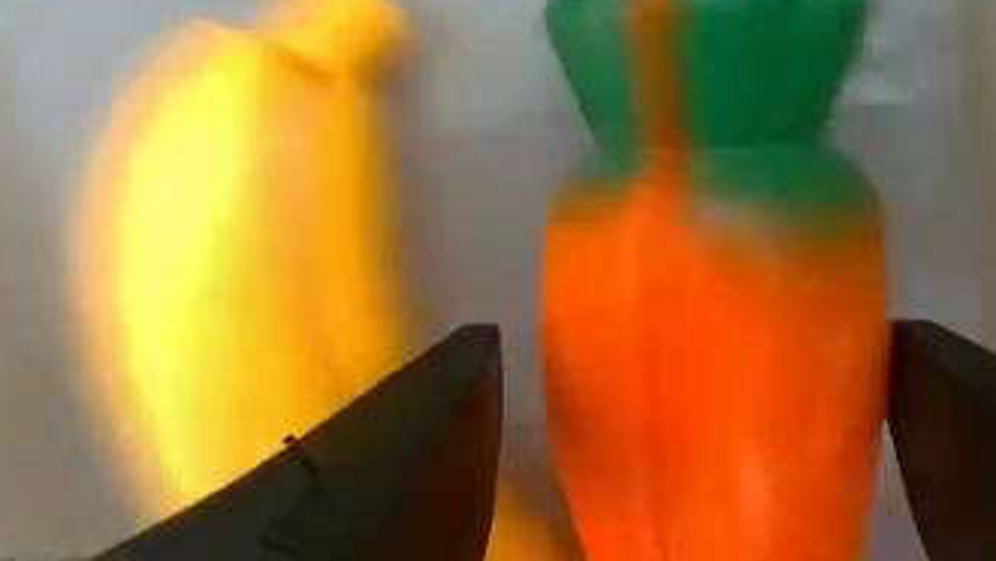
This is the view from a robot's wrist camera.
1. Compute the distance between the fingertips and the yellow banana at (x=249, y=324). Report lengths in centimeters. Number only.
4.7
